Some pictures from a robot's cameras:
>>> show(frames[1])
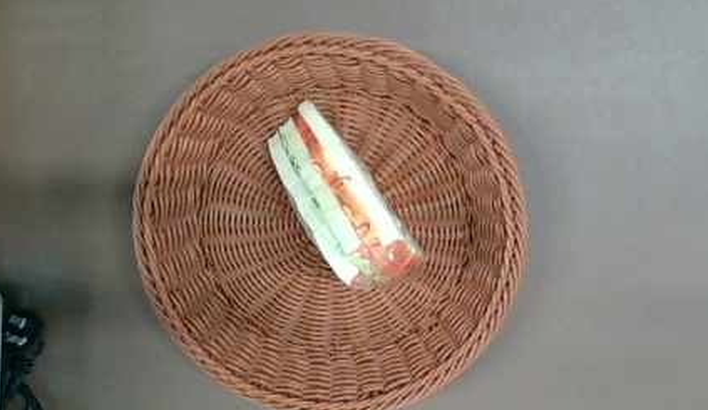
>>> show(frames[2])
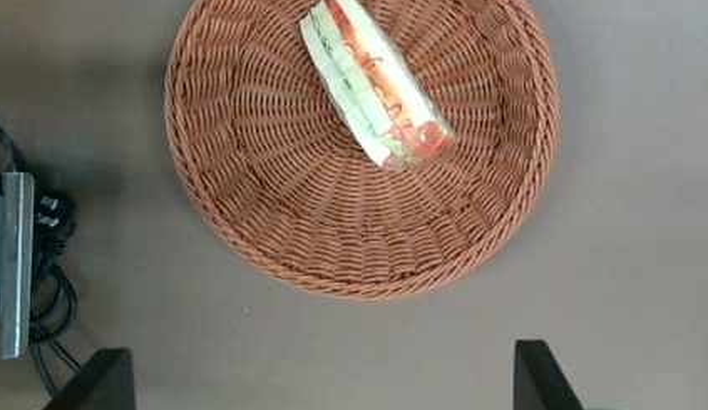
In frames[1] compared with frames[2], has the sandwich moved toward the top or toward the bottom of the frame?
toward the bottom
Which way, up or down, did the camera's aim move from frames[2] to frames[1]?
up
